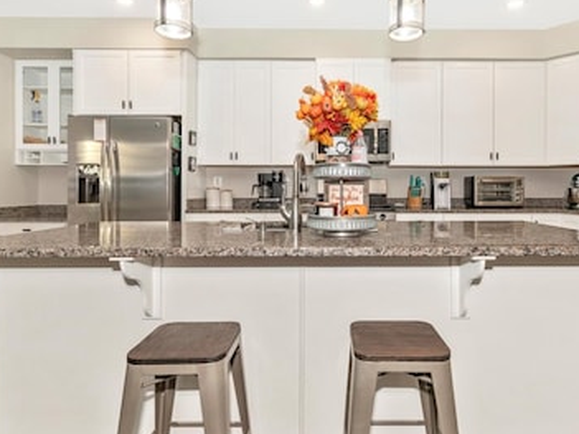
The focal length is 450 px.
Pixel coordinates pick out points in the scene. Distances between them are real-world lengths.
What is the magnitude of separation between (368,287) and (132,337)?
961 mm

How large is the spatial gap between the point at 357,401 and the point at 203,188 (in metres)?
3.68

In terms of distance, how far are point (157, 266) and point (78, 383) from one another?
57 centimetres

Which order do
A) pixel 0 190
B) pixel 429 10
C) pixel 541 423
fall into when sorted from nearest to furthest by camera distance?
pixel 541 423 < pixel 429 10 < pixel 0 190

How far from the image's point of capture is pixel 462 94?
4.25 metres

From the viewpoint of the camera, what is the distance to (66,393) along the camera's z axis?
195cm

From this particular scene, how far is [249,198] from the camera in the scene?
192 inches

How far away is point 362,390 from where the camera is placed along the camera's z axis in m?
1.37

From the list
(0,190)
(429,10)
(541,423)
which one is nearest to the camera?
(541,423)

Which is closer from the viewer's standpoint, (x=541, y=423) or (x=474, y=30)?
(x=541, y=423)

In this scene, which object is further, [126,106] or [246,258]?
[126,106]

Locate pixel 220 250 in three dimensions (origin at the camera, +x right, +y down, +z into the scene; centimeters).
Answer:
(-22, 10, 152)

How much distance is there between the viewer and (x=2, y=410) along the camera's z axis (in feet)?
6.46

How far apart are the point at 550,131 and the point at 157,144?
3679mm

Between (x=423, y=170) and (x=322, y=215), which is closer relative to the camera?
(x=322, y=215)

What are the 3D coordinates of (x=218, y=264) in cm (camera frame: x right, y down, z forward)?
(-28, 18, 186)

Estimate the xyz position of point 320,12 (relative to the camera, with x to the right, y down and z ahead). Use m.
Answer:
(0.29, -1.81, 3.84)

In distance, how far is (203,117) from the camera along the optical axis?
4.49 metres

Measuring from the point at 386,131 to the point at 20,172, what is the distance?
374 centimetres

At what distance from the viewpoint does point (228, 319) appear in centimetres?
187

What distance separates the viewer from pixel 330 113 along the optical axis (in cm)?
173

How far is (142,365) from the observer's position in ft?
4.62

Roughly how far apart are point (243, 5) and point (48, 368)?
3.07 metres
